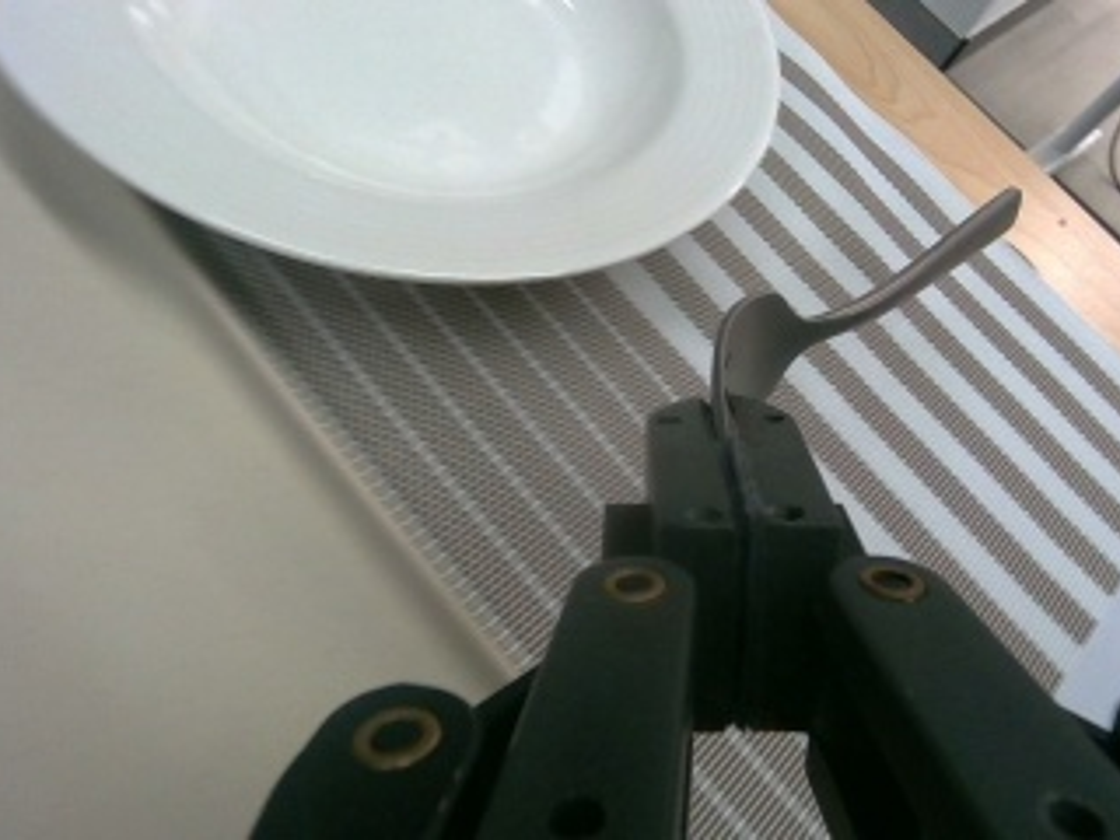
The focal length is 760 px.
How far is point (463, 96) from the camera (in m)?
0.220
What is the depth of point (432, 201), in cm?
17.9
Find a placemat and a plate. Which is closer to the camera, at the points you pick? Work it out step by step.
Placemat: pixel (999, 446), depth: about 24.1 cm
Plate: pixel (449, 141), depth: about 21.2 cm
Depths: 21.2 < 24.1
Closer to the camera: plate
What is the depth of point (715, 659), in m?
0.082
